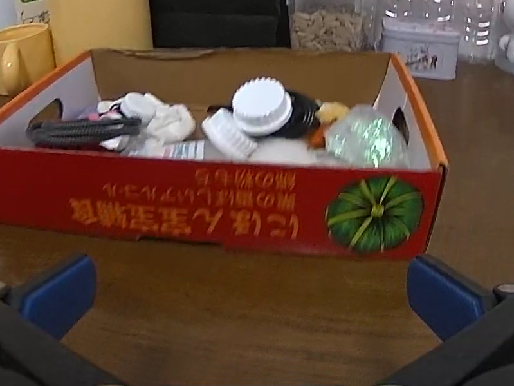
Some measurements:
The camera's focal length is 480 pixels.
Is the ribbed white plastic cap at <260, 105> less wide than 0.09 meters?
yes
With respect to the picture, does the ribbed white plastic cap at <260, 105> head down or up to reach the red cardboard box at <357, 212>?
down
left or right: which way does the red cardboard box at <357, 212> go to reach the ribbed white plastic cap at <260, 105>?
left
